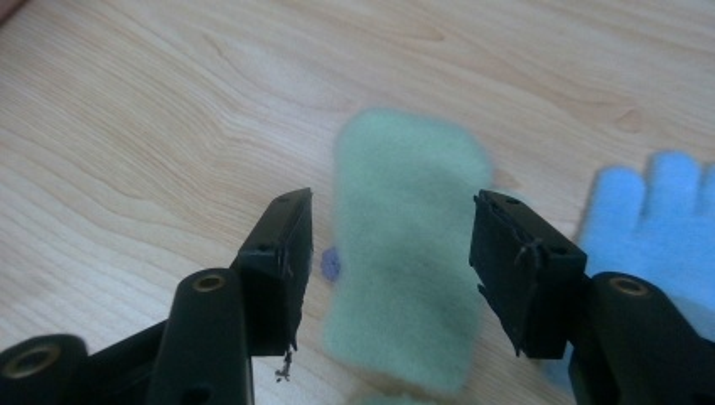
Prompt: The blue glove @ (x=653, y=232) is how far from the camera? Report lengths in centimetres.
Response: Around 15.7 centimetres.

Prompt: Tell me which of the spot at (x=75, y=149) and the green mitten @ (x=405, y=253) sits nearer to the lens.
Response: The green mitten @ (x=405, y=253).

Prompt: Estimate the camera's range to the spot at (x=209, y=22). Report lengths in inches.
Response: Around 8.4 inches.

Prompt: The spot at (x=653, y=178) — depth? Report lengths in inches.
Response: Around 6.6 inches.

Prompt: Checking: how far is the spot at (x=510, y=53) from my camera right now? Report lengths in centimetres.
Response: Around 19.9 centimetres.

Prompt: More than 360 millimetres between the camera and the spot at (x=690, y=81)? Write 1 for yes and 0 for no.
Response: 0

